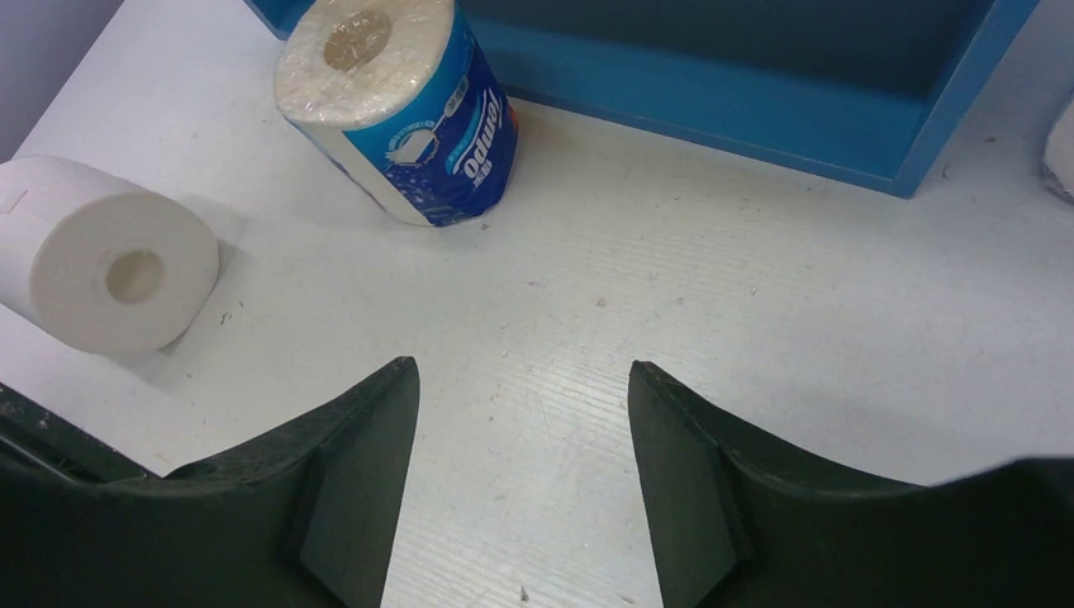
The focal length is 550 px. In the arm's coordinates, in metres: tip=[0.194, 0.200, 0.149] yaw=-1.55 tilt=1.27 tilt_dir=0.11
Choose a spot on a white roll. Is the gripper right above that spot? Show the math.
White roll: pixel (109, 253)
Spot straight below the gripper: (610, 443)
Offset right in the image ≈ -0.287 m
Offset up in the image ≈ 0.114 m
Image right, in the arm's axes = (cos(yaw), sin(yaw)) = (cos(-1.55), sin(-1.55)) = (0.021, -1.000)
Image up, in the arm's axes = (-sin(yaw), cos(yaw)) = (1.000, 0.021)
Move = offset right × image right + offset up × image up = -0.287 × (0.021, -1.000) + 0.114 × (1.000, 0.021) = (0.108, 0.289) m
New position = tip + move = (0.194, 0.200) + (0.108, 0.289) = (0.302, 0.489) m
Distance to move = √(0.108² + 0.289²) = 0.309 m
Lined up (within 0.02 m)? 0.309 ≥ 0.02, so no
